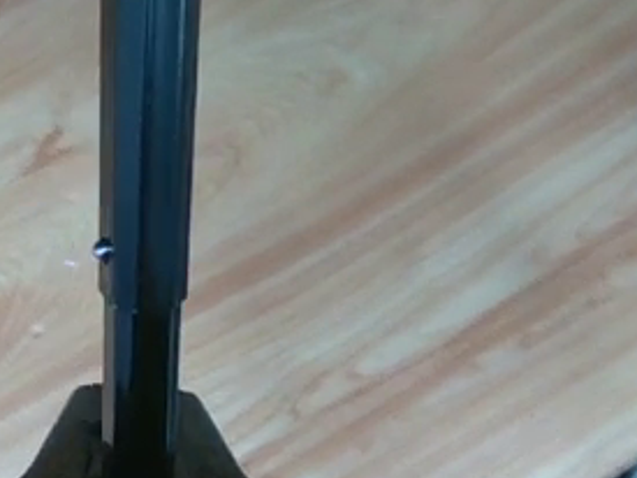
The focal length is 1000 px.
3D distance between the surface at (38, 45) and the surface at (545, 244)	7.9 inches
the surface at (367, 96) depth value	15.1 inches
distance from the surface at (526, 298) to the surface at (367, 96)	3.7 inches
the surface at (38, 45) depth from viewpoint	14.7 inches
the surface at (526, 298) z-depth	14.6 inches
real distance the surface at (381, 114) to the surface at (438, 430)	4.6 inches
